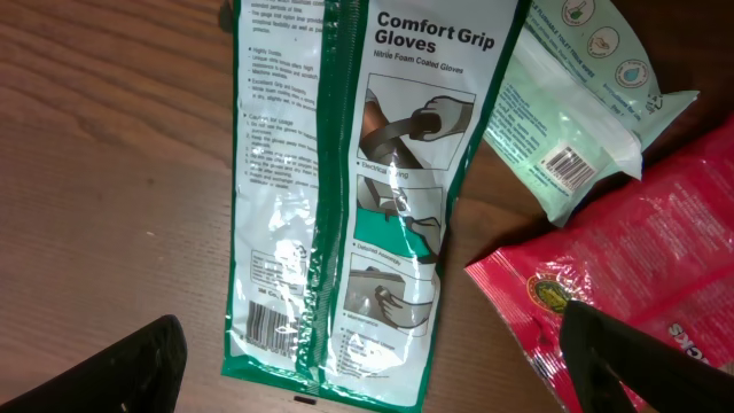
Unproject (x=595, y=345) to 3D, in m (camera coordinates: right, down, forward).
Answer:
(0.051, 0.031, 0.081)

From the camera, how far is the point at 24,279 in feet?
0.855

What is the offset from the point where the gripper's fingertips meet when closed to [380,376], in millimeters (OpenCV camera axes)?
(10, 71, 133)

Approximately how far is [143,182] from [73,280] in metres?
0.097

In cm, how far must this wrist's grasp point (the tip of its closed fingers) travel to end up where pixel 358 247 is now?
10.9

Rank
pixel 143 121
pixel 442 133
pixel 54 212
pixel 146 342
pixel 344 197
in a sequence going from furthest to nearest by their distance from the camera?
1. pixel 54 212
2. pixel 143 121
3. pixel 344 197
4. pixel 442 133
5. pixel 146 342

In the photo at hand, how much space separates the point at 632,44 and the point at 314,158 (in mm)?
156

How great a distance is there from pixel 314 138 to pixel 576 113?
12.5 cm

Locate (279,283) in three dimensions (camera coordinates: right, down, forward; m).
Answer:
(-0.051, 0.048, 0.226)

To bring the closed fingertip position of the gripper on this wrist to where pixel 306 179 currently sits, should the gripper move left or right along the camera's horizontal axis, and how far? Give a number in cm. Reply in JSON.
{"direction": "left", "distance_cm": 3.0}

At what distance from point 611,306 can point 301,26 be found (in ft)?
0.667

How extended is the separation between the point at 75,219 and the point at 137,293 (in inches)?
2.45

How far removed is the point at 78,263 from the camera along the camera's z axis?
0.826 feet

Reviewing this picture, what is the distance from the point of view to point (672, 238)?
17.7cm

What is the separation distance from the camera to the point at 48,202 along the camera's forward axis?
24.0cm

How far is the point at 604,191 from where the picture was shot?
194 mm

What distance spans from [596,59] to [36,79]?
302mm

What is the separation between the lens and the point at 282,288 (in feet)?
0.743

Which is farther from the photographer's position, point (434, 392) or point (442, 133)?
point (434, 392)

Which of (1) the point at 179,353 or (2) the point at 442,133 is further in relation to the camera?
(2) the point at 442,133

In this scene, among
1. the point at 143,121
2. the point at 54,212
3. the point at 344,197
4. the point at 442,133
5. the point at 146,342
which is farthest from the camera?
the point at 54,212

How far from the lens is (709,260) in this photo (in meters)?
0.173

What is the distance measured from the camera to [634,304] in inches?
7.21

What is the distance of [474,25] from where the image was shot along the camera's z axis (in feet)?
0.508

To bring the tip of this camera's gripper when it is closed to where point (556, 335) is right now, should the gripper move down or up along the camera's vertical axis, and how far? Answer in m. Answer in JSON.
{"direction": "down", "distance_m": 0.038}

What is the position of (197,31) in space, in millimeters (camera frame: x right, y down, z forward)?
(-89, -94, 199)

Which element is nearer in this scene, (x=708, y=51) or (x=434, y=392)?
(x=708, y=51)
